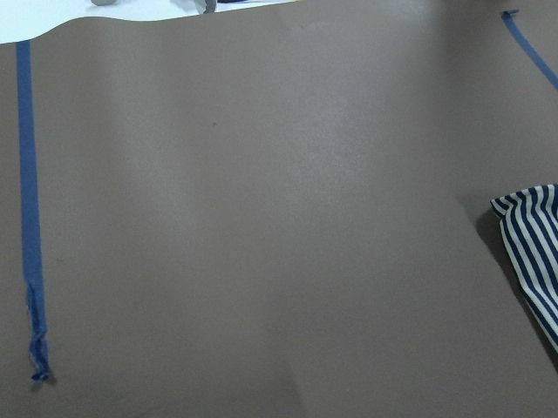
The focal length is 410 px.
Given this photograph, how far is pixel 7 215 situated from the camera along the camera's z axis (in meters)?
0.240

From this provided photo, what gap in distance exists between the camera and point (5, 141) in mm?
265

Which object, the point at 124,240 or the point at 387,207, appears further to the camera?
the point at 387,207

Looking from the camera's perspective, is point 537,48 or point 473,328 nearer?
point 473,328

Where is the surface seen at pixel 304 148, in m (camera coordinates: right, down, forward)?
(0.017, -0.043, 0.279)

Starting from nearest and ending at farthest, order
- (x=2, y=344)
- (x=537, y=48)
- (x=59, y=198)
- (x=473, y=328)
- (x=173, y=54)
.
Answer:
1. (x=2, y=344)
2. (x=473, y=328)
3. (x=59, y=198)
4. (x=173, y=54)
5. (x=537, y=48)

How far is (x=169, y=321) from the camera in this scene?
21.8cm

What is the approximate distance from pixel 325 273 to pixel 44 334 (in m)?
0.154

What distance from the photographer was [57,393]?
0.198 m

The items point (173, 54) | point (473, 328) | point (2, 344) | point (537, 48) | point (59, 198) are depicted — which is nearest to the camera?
point (2, 344)

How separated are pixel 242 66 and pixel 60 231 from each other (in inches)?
6.91

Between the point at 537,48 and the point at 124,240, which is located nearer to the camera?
the point at 124,240

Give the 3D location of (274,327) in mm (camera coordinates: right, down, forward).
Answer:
(-3, 63, 220)

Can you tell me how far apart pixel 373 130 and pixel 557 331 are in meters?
0.168

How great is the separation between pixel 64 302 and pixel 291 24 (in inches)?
10.63

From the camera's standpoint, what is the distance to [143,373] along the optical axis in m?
0.205

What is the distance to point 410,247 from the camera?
249 mm

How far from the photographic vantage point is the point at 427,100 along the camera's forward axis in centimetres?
30.9

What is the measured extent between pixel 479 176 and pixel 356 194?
0.089 m

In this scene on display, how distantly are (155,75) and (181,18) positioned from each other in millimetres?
67

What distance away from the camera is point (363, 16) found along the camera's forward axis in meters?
0.352

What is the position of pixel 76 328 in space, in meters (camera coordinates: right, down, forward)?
(-0.107, 0.062, 0.212)

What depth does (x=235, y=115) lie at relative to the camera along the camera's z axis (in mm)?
289
